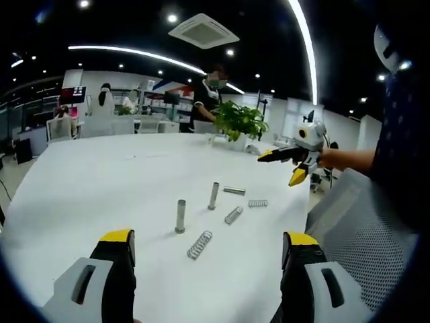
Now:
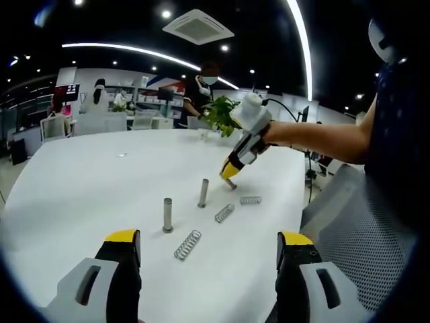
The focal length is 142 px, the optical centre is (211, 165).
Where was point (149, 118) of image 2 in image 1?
[155, 122]
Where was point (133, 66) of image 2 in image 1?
[139, 70]
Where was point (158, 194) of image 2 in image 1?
[169, 197]
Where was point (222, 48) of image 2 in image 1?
[228, 52]
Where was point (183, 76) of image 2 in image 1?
[189, 80]
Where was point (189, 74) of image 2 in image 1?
[194, 78]
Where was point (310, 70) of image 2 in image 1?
[314, 74]
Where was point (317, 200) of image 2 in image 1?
[322, 203]
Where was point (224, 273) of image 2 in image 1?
[233, 272]
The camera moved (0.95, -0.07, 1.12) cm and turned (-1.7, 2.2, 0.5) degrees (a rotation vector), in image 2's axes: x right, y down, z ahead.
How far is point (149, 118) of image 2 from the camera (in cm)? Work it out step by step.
Same point in image 1: (155, 122)
Lens distortion: too large to triangulate
Depth: about 269.7 cm
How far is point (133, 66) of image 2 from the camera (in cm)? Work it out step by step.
Same point in image 1: (139, 70)
Lens distortion: too large to triangulate
Depth: about 325.0 cm
